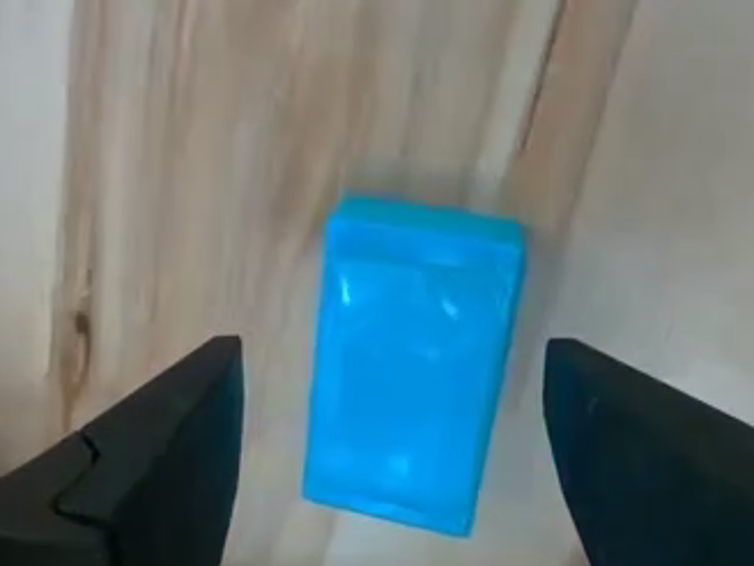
The blue block near column 421, row 263 is roughly 3.7 centimeters across.
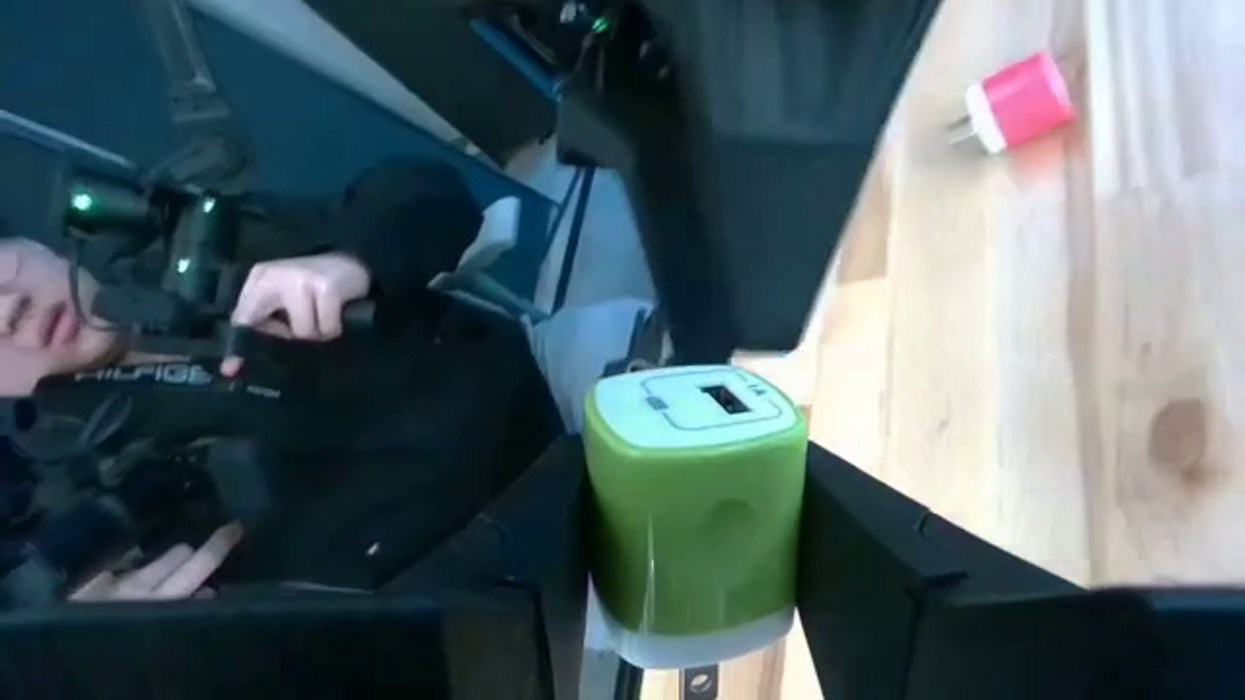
The green charger block near column 693, row 430 is roughly 2.7 centimeters across.
